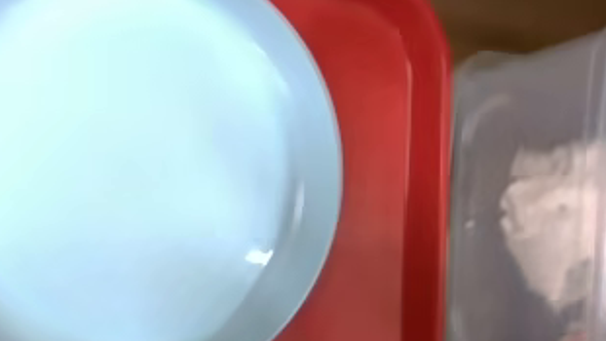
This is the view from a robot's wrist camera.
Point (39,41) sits 24.0 cm from the camera.
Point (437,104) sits 33.2 cm from the camera.
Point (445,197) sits 33.1 cm from the camera.
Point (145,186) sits 26.0 cm from the camera.
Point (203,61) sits 26.8 cm from the camera.
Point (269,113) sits 28.0 cm from the camera.
